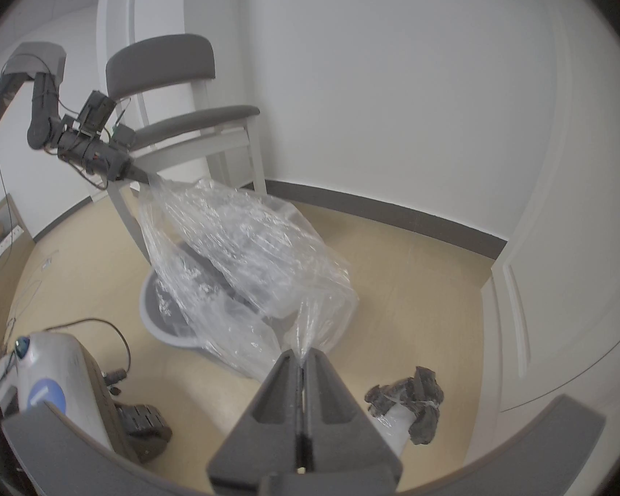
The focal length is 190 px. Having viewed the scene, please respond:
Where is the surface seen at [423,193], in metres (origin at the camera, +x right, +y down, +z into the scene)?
(0.411, -0.196, 0.608)

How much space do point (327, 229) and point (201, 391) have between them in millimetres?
643

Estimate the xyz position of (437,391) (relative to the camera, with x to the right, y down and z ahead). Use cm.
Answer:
(16.7, 18.2, 17.6)

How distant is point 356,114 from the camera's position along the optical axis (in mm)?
568

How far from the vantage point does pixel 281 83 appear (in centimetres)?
60.9

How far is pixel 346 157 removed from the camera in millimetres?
684

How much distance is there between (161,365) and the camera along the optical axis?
1.034 ft

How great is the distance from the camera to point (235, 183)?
2.743ft

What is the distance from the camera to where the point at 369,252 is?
2.025 ft

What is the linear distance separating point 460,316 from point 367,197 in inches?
21.02

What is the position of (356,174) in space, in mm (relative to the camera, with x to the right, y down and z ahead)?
(183, -287, 705)

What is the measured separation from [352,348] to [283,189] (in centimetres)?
78.8

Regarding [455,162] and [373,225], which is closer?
[455,162]

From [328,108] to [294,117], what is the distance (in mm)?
160

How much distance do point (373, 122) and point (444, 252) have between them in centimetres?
52.5

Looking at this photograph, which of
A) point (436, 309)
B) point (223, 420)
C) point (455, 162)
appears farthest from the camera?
point (455, 162)

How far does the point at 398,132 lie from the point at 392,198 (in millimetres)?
240

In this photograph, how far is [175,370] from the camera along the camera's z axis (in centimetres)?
31.3

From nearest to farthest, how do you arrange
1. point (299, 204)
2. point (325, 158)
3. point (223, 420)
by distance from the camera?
point (223, 420)
point (325, 158)
point (299, 204)

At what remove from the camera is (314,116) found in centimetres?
64.1

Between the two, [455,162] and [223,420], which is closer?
[223,420]

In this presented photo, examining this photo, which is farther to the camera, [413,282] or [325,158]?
[325,158]

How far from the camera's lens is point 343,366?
34.3 cm
